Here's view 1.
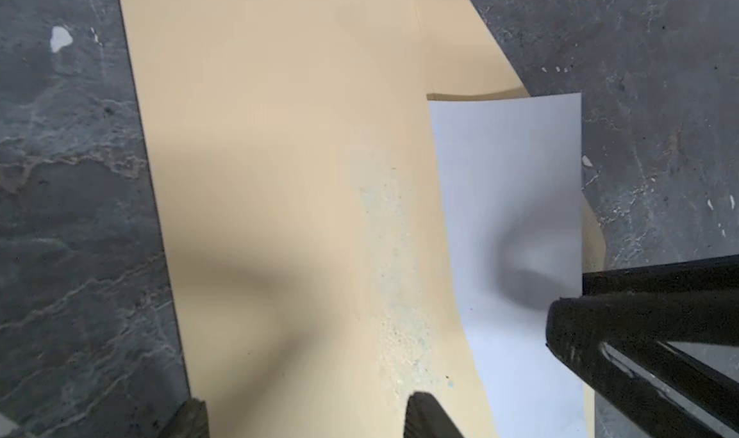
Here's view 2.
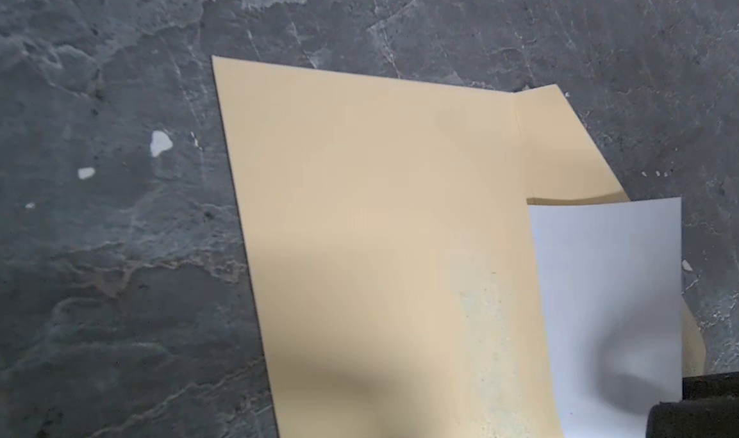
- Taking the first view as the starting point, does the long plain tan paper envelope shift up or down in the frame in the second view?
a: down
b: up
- a: down
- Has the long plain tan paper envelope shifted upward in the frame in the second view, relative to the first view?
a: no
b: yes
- a: no
